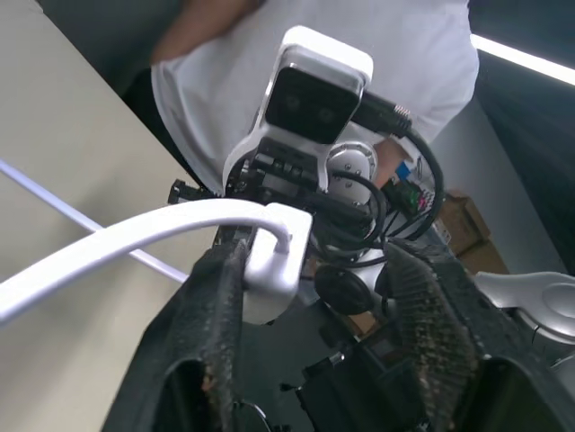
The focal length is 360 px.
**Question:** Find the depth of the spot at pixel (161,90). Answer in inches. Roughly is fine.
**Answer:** Approximately 28 in.

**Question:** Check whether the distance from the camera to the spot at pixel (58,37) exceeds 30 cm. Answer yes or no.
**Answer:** yes

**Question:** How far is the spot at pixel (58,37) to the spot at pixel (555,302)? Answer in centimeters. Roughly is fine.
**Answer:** Roughly 70 cm.

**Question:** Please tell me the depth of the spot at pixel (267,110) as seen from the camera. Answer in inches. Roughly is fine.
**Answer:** That's 7 in.

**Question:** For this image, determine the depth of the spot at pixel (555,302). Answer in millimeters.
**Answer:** 283 mm, roughly.

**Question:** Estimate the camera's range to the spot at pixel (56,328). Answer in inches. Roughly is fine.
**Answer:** Depth: 9 in.

